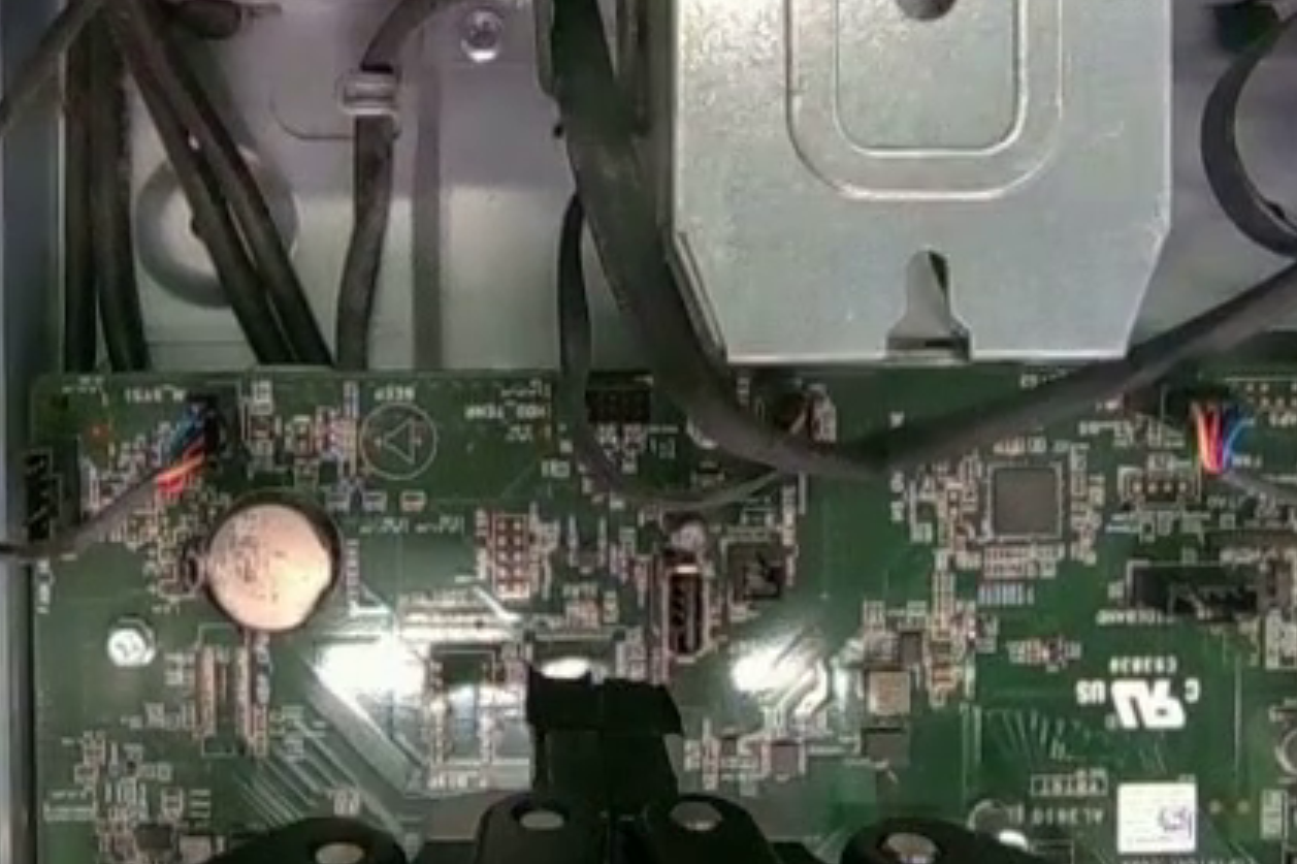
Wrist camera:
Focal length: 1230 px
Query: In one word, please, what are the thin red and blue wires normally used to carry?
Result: Electricity
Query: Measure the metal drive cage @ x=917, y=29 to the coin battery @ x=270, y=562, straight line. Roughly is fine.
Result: 5 inches
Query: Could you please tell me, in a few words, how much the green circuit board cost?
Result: Can't tell from the photo.
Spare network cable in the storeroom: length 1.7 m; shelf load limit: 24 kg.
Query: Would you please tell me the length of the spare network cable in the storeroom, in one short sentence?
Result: The spare network cable is 1.7 m long.
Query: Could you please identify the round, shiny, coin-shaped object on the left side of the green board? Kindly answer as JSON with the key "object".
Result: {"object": "coin cell battery"}
